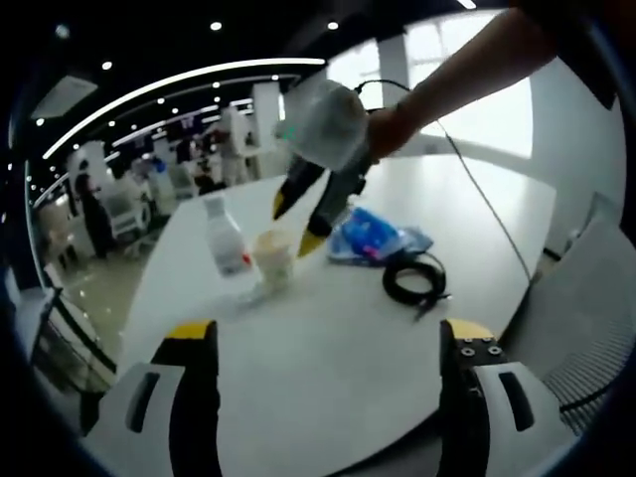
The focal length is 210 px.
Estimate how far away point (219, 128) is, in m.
2.204
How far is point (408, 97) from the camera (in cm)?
18.6
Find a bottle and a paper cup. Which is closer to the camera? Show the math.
Bottle: pixel (226, 242), depth ≈ 26.3 cm
Paper cup: pixel (272, 255), depth ≈ 30.6 cm
Compare the depths: 26.3 < 30.6
Closer: bottle
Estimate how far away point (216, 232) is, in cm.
25.5
